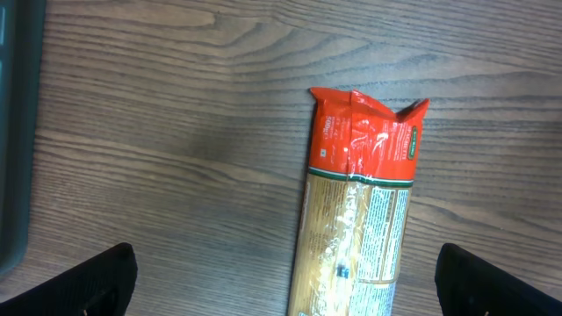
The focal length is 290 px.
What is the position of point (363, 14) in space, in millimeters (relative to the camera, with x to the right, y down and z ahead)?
(66, -118, 230)

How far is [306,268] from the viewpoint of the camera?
0.759 feet

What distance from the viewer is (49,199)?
10.08 inches

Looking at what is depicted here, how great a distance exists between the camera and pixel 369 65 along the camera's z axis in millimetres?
235

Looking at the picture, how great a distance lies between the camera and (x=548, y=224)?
0.246 m

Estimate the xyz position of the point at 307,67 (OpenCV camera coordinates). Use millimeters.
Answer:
(21, -76, 236)

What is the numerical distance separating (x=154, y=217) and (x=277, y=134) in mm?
132

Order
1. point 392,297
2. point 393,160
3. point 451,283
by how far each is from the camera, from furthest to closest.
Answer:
1. point 392,297
2. point 393,160
3. point 451,283

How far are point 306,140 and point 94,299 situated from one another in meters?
0.188

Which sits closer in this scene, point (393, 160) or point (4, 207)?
point (393, 160)

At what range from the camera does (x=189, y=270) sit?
0.260 metres

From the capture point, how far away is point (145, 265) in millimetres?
261

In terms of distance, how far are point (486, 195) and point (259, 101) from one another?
0.696 ft

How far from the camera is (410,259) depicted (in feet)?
0.830

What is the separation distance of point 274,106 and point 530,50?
0.702 feet

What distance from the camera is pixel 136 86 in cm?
24.2

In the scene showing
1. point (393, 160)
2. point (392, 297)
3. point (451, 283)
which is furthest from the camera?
point (392, 297)

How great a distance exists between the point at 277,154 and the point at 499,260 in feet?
0.717

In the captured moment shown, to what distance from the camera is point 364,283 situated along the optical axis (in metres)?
0.222

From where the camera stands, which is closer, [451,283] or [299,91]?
[451,283]

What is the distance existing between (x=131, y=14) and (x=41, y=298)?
0.788ft

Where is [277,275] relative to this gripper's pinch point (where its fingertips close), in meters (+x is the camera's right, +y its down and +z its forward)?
(-0.004, 0.072, 0.163)

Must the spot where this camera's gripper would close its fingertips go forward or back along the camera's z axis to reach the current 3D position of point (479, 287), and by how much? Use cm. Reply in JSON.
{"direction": "back", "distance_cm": 2.8}

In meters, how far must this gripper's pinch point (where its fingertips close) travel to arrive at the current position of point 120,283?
0.050

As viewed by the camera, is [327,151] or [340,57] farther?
[340,57]

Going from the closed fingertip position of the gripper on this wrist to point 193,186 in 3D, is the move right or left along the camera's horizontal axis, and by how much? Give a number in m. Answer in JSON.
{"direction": "left", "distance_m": 0.077}

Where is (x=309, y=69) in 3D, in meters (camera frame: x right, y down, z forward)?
(0.023, -0.074, 0.236)
